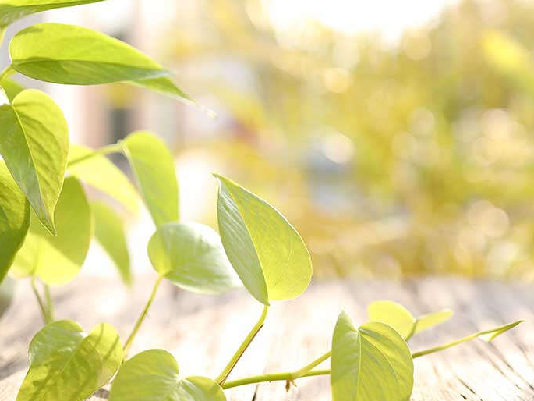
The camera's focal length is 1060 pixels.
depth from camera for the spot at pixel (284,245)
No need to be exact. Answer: 55 centimeters
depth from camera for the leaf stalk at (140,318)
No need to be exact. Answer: 59 centimeters
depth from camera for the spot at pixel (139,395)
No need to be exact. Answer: 51 centimeters
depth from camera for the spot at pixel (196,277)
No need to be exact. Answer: 61 centimeters
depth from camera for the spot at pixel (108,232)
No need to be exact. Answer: 75 centimeters
